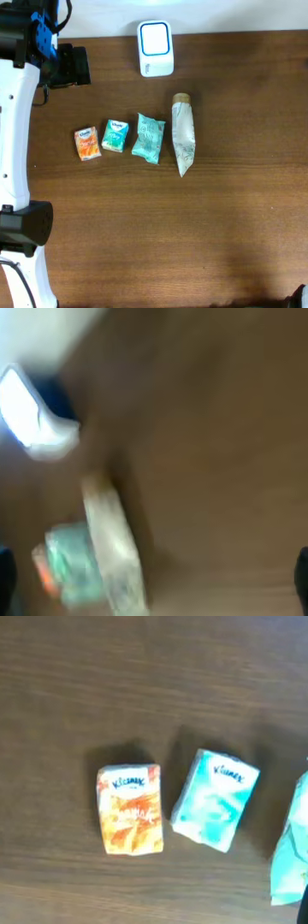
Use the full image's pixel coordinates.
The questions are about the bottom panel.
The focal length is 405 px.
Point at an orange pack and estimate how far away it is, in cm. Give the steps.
Pixel: (131, 810)
Opposite edges: (127, 765), (132, 854)
Size in the image = sqrt((132 - 127)^2 + (854 - 765)^2) = 89 px
Actual size ≈ 7.8 cm
Depth = focal length * actual size / size in the image = 405 * 7.8 / 89 = 35.5 cm
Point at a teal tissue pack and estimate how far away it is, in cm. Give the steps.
Pixel: (219, 800)
Opposite edges: (196, 842), (230, 757)
Size in the image = sqrt((230 - 196)^2 + (842 - 757)^2) = 92 px
Actual size ≈ 7.8 cm
Depth = focal length * actual size / size in the image = 405 * 7.8 / 92 = 34.3 cm
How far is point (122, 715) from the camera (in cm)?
36.9
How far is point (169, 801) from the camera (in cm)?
37.1
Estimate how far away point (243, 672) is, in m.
0.362
